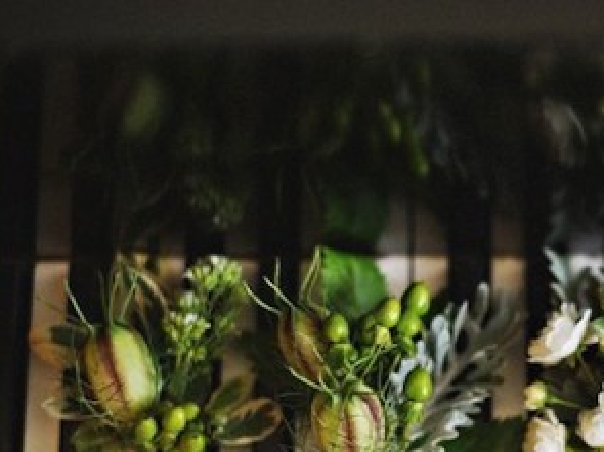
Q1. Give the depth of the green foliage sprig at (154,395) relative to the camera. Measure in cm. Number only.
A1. 65.8

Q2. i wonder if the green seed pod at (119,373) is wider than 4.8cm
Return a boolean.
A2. false

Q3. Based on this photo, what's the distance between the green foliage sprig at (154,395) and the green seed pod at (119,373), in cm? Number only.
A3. 1.5

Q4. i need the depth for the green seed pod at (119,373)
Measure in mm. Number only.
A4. 649

